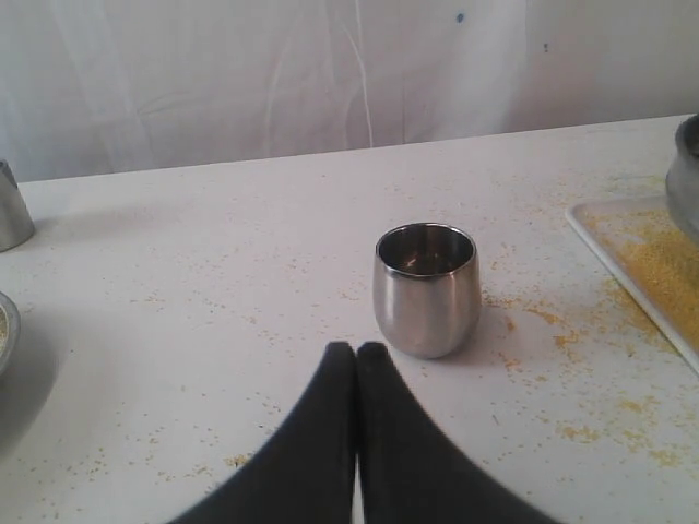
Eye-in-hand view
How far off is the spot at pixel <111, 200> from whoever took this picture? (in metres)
Depth: 0.655 metres.

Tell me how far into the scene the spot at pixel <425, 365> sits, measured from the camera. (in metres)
Approximately 0.365 metres.

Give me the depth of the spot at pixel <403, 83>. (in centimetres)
Around 75.4 centimetres.

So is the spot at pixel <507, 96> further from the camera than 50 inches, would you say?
Nope.

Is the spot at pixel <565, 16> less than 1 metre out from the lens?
Yep.

